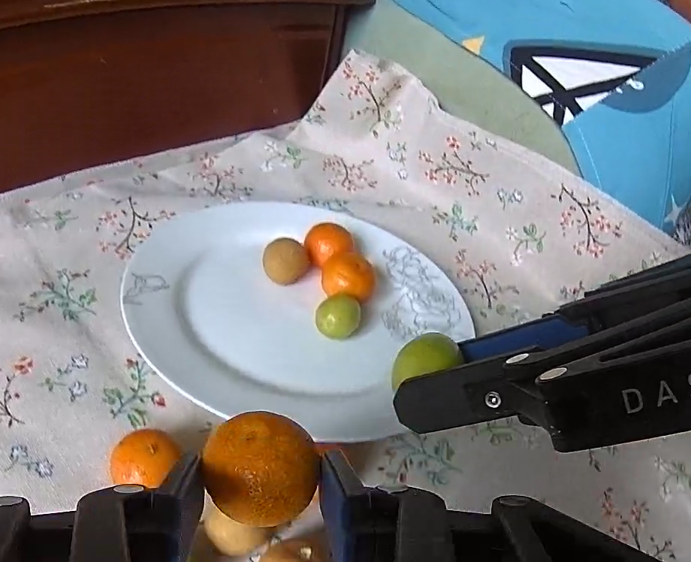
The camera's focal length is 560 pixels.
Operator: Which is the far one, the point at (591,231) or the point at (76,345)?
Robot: The point at (591,231).
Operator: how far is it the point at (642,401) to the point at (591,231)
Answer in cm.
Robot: Approx. 29.2 cm.
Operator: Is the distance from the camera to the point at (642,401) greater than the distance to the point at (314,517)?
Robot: No.
